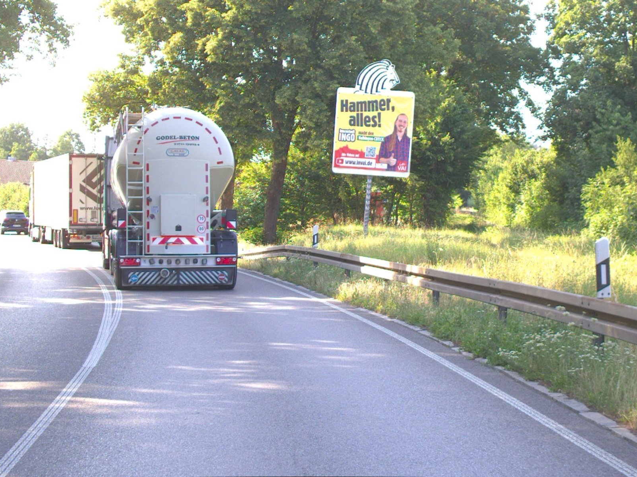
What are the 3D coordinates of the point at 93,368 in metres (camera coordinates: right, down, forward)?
(-2.26, 1.30, 13.65)

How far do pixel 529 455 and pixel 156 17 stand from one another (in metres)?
40.3

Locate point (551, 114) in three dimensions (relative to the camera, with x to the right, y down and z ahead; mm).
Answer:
(13172, -6981, 77385)

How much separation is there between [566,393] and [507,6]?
6413cm

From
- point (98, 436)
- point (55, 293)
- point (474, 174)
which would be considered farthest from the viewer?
point (474, 174)

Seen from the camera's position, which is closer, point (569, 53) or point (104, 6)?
point (104, 6)

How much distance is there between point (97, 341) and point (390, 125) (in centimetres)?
2848

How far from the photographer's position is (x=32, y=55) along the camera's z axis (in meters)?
37.5

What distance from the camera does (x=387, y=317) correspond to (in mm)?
20980

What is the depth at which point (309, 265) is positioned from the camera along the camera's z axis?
31658 millimetres

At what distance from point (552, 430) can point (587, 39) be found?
62.4m

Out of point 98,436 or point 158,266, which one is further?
point 158,266

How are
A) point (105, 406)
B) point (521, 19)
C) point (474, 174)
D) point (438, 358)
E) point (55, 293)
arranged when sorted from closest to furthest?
point (105, 406) → point (438, 358) → point (55, 293) → point (474, 174) → point (521, 19)

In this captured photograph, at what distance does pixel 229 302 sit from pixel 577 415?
13.9 m

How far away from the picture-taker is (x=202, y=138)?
1100 inches

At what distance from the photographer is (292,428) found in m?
9.85

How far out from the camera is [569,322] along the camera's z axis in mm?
13601

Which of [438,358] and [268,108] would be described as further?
[268,108]

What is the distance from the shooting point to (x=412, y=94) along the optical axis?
43.9m

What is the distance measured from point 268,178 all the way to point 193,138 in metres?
25.9

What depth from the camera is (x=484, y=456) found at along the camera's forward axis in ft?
28.8

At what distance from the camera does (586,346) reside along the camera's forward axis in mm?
12190

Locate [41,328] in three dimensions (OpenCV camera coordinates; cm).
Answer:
(-370, 120, 1817)
